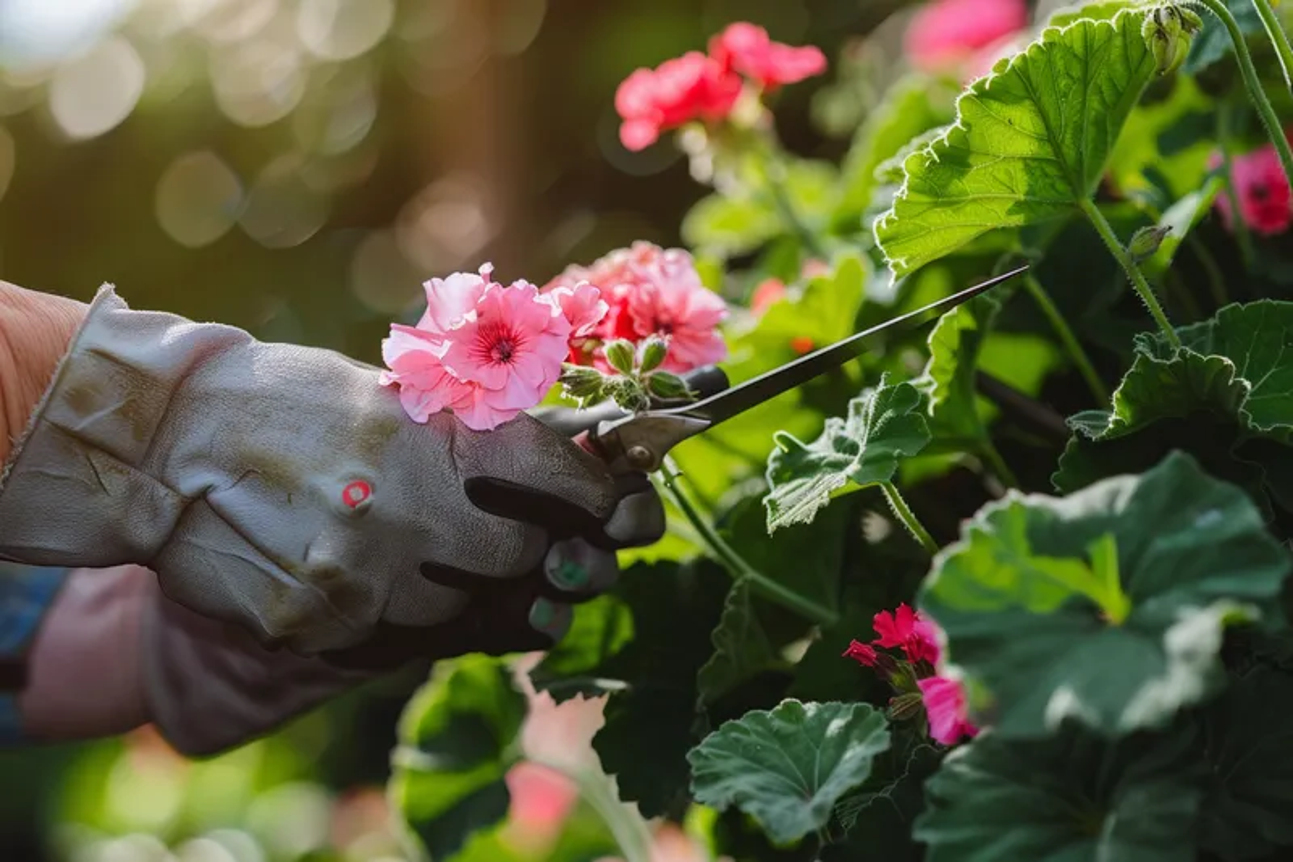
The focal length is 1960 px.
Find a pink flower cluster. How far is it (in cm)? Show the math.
Position in the image: (545, 333)
Edges: (383, 372), (716, 295)
Apparent size = √((716 - 383)² + (372 - 295)²) = 342 px
True size ≈ 10.3 cm
Distance from the camera = focal length · true size / apparent size = 1960 · 10.3 / 342 = 59.0 cm
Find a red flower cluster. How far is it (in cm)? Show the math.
Position in the image: (707, 83)
Edges: (619, 115), (810, 46)
Apparent size = √((810 - 619)² + (115 - 46)²) = 203 px
True size ≈ 8.6 cm
Distance from the camera = focal length · true size / apparent size = 1960 · 8.6 / 203 = 83.0 cm
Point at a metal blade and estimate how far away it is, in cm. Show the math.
Position in the image: (820, 359)
Edges: (655, 414), (1023, 269)
Apparent size = √((1023 - 655)² + (414 - 269)²) = 396 px
True size ≈ 12.0 cm
Distance from the camera = focal length · true size / apparent size = 1960 · 12.0 / 396 = 59.4 cm
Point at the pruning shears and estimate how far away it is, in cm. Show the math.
Position in the image: (747, 395)
Edges: (589, 450), (1025, 269)
Apparent size = √((1025 - 589)² + (450 - 269)²) = 472 px
True size ≈ 14.4 cm
Distance from the camera = focal length · true size / apparent size = 1960 · 14.4 / 472 = 59.8 cm
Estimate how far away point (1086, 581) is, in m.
0.479
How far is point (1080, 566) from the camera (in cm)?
47.8
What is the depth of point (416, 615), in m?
0.607
